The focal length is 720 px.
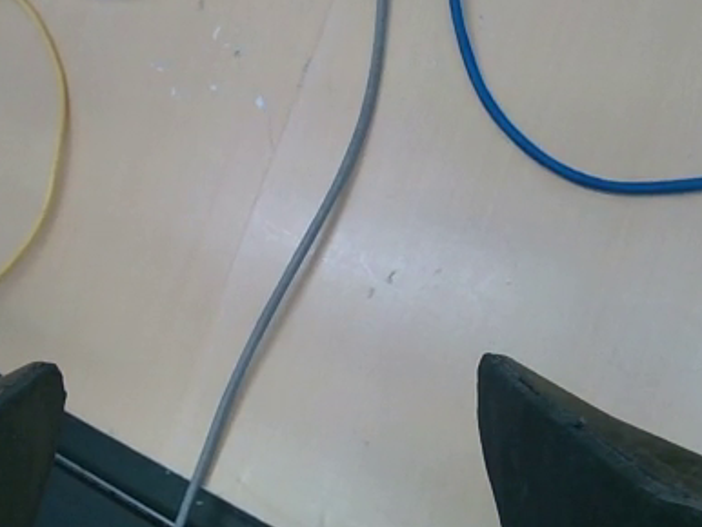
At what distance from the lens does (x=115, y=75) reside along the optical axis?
0.503 meters

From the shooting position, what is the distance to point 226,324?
0.425m

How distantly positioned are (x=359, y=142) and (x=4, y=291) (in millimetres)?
278

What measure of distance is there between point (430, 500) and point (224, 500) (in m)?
0.118

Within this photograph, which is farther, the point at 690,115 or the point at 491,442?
the point at 690,115

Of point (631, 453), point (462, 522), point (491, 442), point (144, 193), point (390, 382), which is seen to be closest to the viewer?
point (631, 453)

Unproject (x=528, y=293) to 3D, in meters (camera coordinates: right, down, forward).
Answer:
(0.088, 0.015, 0.367)

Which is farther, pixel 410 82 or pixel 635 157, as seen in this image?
pixel 410 82

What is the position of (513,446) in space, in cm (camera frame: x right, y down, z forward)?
(2.9, 3.2, 12.8)

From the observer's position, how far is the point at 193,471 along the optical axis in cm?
40.6

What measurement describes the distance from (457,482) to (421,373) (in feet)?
0.187

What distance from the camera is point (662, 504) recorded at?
0.079 meters

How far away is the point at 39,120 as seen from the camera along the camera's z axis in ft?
1.708

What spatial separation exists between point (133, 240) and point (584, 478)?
1.337 feet

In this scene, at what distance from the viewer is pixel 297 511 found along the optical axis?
0.383 meters

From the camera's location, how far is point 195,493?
15.87 inches

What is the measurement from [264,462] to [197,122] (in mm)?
222

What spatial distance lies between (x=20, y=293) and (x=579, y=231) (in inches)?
14.49

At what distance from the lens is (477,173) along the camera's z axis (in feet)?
1.281

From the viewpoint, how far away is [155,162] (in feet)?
1.546

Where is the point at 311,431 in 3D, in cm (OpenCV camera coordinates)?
(-2.2, 9.2, 39.1)

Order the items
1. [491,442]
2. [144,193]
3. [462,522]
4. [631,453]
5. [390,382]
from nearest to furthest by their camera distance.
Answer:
[631,453]
[491,442]
[462,522]
[390,382]
[144,193]

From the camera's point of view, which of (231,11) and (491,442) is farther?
(231,11)
